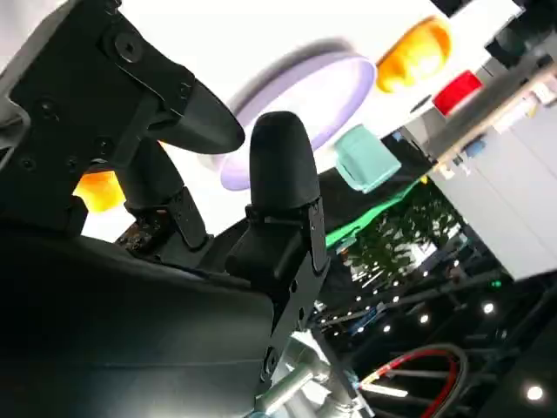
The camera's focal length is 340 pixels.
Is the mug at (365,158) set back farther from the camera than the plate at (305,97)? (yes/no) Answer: Yes
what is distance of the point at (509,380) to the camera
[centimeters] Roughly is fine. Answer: Approximately 288cm
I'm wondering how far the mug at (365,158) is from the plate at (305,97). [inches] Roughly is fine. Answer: Approximately 10in
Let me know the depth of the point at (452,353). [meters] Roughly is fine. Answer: Approximately 3.58m
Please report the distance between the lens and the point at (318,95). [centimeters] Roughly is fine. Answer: Approximately 36cm
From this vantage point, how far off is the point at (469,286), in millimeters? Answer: Approximately 4138mm
